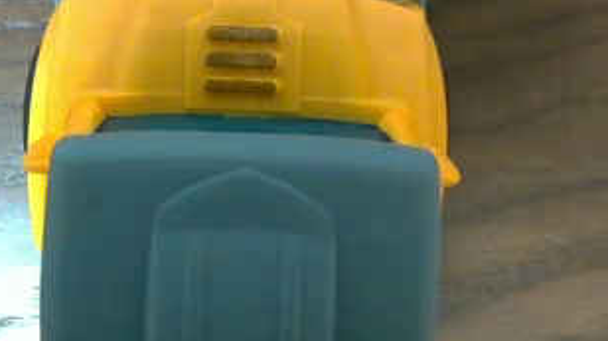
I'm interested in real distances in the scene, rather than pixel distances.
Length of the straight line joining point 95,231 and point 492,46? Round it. About 9 centimetres apart.
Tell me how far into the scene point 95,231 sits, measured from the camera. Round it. Its depth is about 7 centimetres.
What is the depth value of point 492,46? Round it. 13 centimetres, roughly.
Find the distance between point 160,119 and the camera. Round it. Approximately 8 centimetres.
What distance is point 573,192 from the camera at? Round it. Somewhere near 13 centimetres.
